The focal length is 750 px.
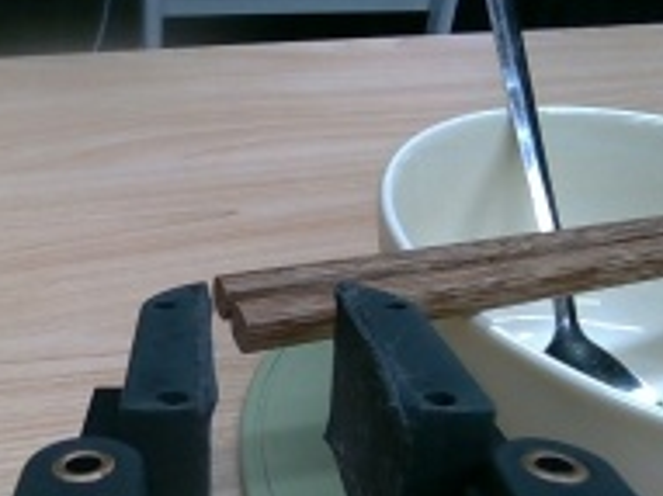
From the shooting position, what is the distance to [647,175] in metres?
0.212

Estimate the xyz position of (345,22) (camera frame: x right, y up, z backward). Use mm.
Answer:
(24, 539, -1885)

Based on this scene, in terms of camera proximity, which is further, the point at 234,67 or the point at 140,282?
the point at 234,67

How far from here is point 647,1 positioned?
2.257m

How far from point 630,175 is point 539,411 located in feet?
0.395

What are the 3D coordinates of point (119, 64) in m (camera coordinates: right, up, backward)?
(-0.111, 0.096, -0.387)

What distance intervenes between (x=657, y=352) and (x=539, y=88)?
0.799 feet

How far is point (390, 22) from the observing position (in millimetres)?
1941

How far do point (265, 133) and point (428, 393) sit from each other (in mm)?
272

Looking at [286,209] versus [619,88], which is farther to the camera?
[619,88]

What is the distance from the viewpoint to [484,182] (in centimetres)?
20.4

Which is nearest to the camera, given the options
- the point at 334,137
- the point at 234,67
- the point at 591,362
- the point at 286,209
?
the point at 591,362

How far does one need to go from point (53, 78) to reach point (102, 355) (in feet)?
0.679

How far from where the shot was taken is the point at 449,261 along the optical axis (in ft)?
0.396

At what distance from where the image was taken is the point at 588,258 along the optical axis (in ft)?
0.413

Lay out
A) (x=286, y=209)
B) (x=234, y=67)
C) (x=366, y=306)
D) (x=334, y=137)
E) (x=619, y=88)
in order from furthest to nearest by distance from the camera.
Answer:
(x=619, y=88) > (x=234, y=67) > (x=334, y=137) > (x=286, y=209) > (x=366, y=306)

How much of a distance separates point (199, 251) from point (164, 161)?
6.7cm

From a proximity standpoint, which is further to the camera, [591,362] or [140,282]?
[140,282]

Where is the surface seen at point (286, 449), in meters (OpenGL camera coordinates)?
(-0.011, -0.049, -0.181)

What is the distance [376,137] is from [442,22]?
164.1 centimetres

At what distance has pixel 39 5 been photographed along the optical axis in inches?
62.35

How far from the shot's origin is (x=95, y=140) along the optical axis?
0.313 meters

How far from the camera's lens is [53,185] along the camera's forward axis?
0.911ft
